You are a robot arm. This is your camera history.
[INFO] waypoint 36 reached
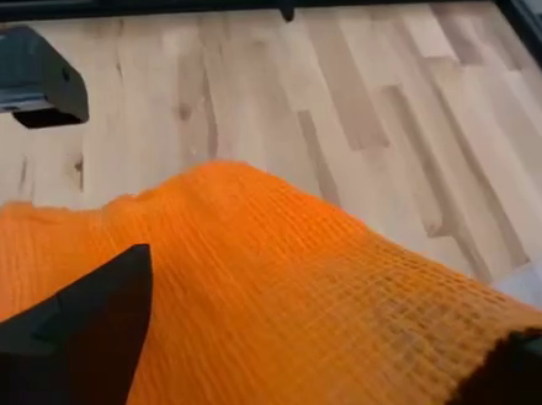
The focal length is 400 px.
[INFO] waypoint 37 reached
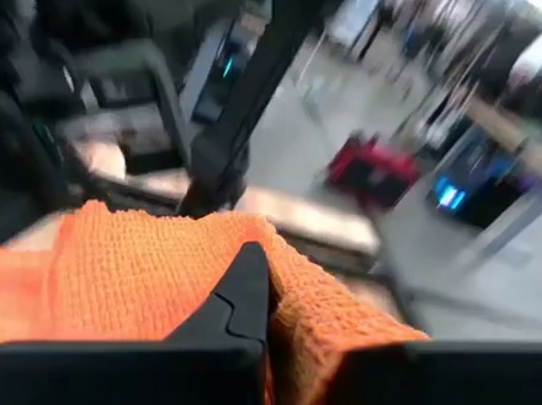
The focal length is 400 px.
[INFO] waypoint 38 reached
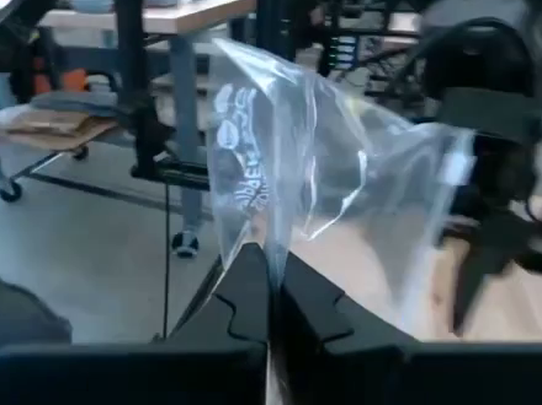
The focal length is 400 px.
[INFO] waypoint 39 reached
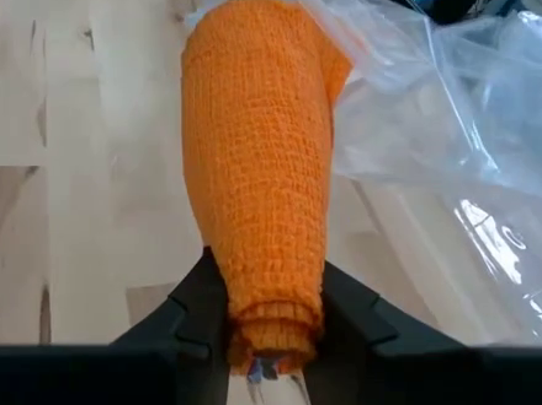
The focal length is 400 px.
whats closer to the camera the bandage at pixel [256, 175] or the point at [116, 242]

the bandage at pixel [256, 175]

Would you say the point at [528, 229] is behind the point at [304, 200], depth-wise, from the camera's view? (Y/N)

Y

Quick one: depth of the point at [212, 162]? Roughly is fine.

~97 mm

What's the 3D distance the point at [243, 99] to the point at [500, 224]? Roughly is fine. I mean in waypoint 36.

~282 mm

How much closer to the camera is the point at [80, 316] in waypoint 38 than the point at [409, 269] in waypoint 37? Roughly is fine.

1048 mm

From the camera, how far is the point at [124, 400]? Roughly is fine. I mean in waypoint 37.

~33 mm

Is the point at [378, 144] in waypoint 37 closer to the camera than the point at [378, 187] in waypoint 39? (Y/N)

N

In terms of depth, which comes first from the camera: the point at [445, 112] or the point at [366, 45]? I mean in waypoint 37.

the point at [445, 112]

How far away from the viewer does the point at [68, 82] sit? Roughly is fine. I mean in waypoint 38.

~2349 mm

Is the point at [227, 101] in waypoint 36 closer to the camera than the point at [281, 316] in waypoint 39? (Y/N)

N

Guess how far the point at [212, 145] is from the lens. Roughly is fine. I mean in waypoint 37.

~518 mm

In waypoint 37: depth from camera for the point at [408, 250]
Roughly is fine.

~2647 mm

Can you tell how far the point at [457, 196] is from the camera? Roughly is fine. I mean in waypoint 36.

~411 mm

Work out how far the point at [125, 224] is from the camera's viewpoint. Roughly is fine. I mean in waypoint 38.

~1906 mm

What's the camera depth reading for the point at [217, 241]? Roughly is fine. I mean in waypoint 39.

~89 mm

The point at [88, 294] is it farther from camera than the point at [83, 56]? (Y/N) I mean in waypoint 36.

N

